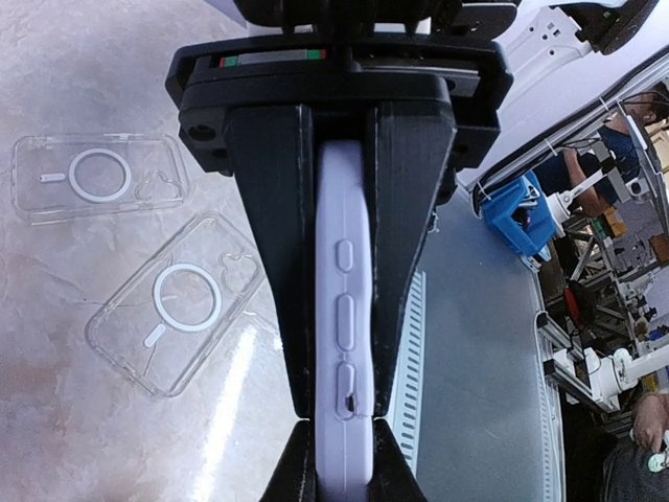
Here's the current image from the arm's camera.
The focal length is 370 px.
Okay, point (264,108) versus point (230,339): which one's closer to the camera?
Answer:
point (264,108)
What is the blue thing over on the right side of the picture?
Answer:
It is a blue plastic bin.
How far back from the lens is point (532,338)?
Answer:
652 millimeters
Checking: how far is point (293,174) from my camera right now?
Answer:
84 millimeters
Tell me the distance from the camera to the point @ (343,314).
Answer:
72 millimeters
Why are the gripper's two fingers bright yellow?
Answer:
They aren't yellow; they're black.
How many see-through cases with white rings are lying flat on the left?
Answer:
Two cases.
